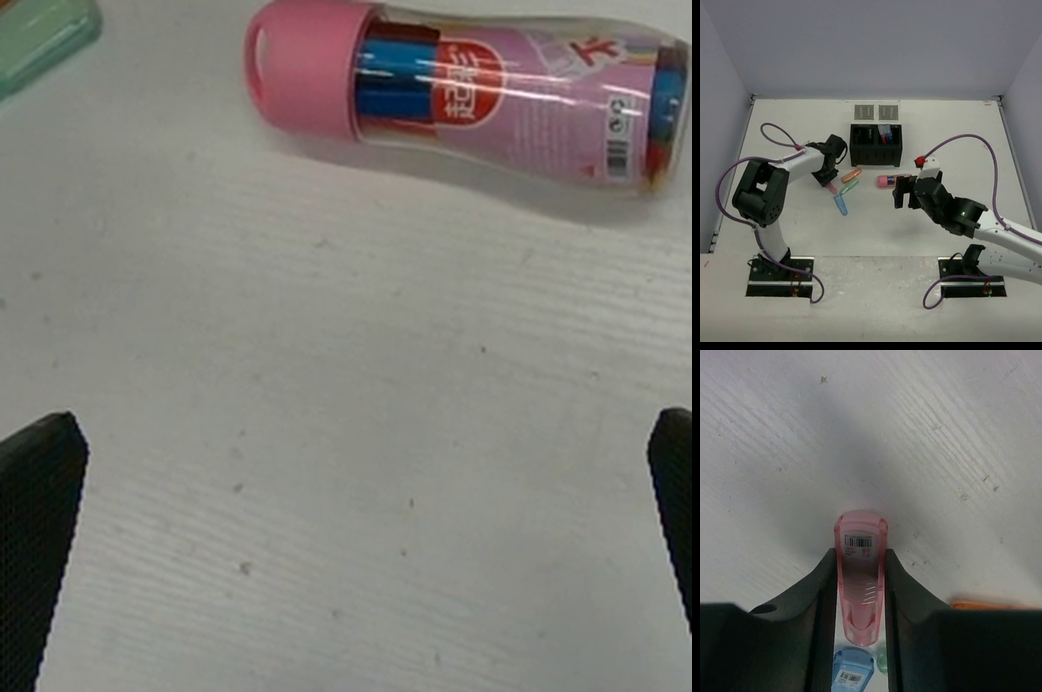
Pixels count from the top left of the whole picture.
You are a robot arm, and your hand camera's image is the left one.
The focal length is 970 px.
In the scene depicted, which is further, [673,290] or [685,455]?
[673,290]

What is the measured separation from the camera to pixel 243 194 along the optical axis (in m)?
0.32

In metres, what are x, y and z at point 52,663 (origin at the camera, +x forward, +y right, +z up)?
(0.317, -0.094, -0.102)

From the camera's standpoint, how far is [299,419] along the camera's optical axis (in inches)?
12.07

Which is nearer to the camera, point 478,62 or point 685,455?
point 685,455

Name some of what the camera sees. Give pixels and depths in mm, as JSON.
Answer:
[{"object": "pink cap", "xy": [309, 70], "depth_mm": 280}]

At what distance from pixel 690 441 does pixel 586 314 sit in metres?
0.16

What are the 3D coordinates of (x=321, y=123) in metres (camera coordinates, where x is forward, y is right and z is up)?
(0.285, -0.007, 0.066)

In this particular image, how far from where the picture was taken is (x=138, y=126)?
33.0 centimetres

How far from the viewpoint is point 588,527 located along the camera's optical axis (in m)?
0.28

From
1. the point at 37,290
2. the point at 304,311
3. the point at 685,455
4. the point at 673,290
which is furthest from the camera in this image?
the point at 37,290

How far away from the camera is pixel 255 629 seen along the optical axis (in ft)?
0.99

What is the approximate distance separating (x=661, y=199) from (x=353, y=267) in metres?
0.10

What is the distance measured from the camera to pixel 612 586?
0.919ft

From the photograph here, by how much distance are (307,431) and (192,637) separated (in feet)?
0.24

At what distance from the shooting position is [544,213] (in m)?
0.29

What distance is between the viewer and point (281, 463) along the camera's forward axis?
1.005 feet

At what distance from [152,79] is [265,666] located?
197 millimetres
